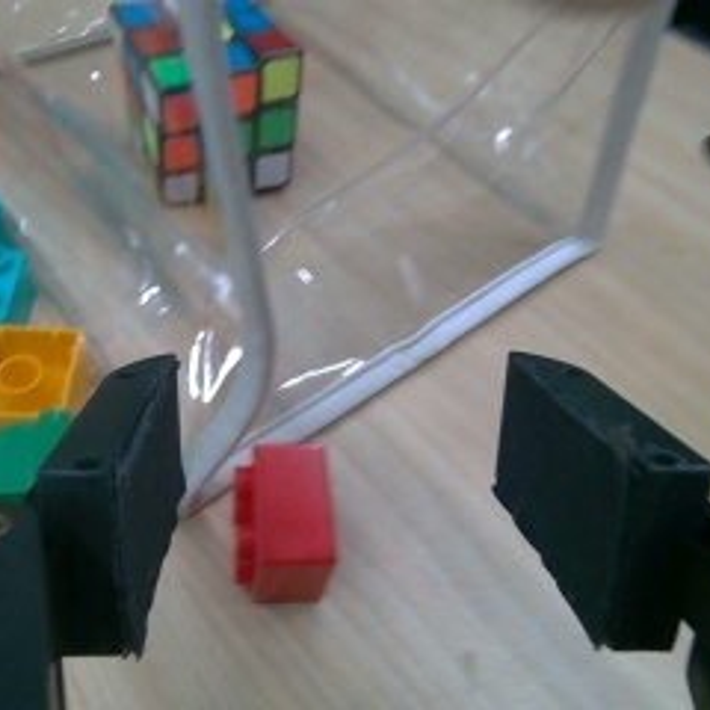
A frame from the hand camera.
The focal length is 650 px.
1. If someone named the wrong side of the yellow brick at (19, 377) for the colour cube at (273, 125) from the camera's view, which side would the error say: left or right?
left
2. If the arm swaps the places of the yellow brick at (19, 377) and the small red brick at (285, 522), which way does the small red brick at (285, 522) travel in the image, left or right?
left
